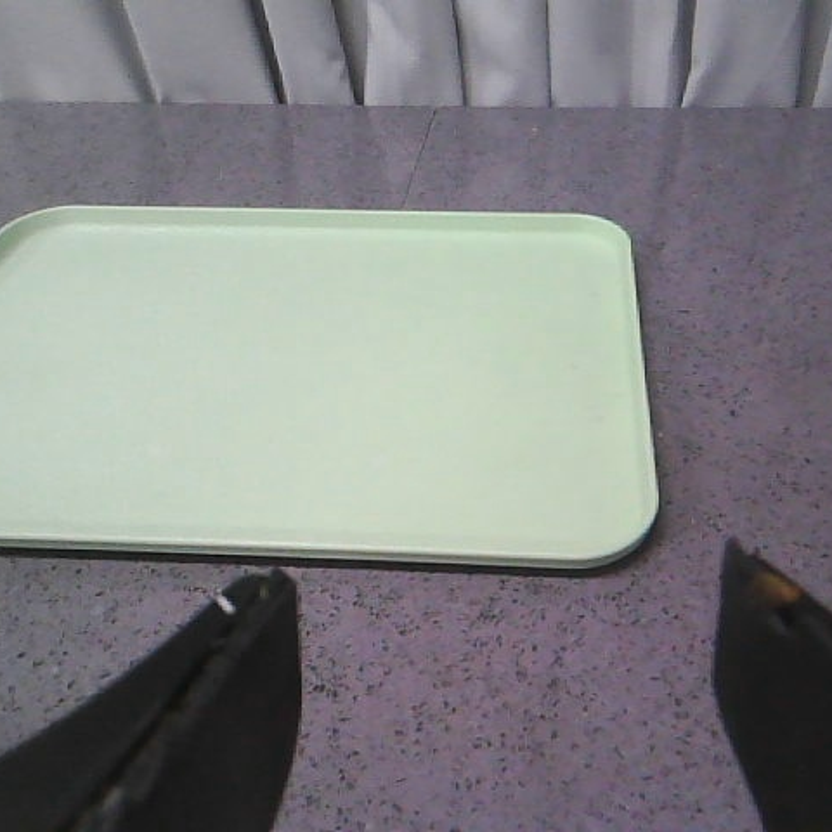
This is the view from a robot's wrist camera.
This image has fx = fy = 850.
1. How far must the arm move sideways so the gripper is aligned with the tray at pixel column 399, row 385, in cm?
left: 4.6
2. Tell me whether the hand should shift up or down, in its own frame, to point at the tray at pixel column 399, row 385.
down
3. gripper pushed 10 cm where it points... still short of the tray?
yes
